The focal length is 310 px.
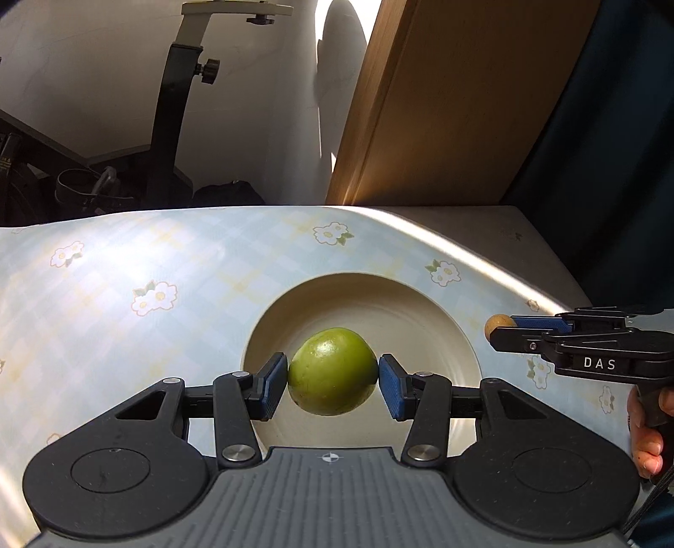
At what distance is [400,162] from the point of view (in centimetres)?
38.6

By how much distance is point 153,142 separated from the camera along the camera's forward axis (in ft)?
1.70

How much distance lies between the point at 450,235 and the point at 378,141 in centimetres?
15.8

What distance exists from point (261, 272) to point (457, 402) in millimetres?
236

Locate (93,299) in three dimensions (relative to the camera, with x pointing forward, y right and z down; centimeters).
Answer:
(22.9, -22.7, 1.3)

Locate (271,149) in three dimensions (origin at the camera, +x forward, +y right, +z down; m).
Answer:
(0.879, -0.197, -0.418)

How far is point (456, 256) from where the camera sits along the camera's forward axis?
37.6 centimetres

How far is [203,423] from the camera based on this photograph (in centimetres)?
19.6

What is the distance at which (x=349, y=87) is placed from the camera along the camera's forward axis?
1.203 feet

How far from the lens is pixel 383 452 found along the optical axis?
60 mm

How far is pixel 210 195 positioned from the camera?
3.039ft

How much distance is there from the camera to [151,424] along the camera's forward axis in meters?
0.06

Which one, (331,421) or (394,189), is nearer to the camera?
(331,421)

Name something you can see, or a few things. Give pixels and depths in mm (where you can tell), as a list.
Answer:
- dark curtain (611,127)
- kiwi (499,323)
- green apple (332,371): 136 mm
- cream plate (371,308): 286 mm
- pale blue flowered cloth (127,274): 255 mm

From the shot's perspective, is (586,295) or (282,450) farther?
(586,295)

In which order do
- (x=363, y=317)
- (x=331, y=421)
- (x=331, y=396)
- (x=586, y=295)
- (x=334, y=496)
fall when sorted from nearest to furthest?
1. (x=334, y=496)
2. (x=331, y=396)
3. (x=331, y=421)
4. (x=363, y=317)
5. (x=586, y=295)

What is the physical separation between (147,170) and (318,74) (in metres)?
0.42

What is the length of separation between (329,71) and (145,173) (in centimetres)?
44.8
